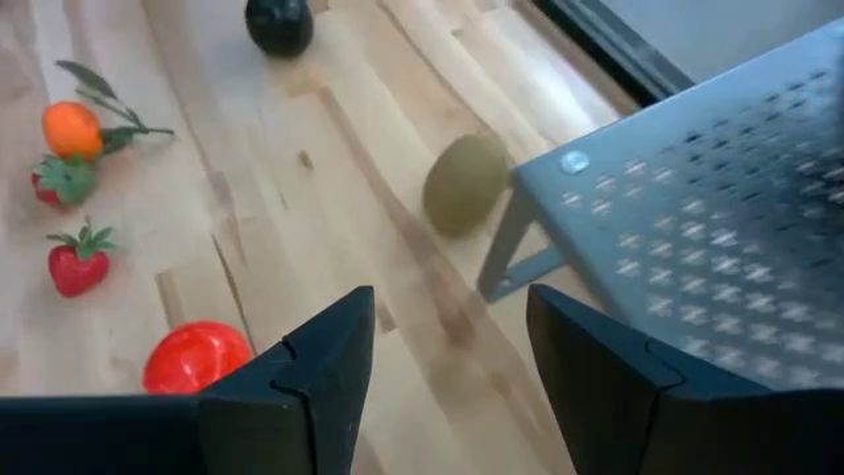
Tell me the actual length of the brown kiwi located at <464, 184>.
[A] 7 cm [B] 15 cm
[A] 7 cm
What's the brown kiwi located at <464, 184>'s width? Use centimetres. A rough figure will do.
5 cm
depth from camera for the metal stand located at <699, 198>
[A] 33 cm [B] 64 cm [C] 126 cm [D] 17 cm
[D] 17 cm
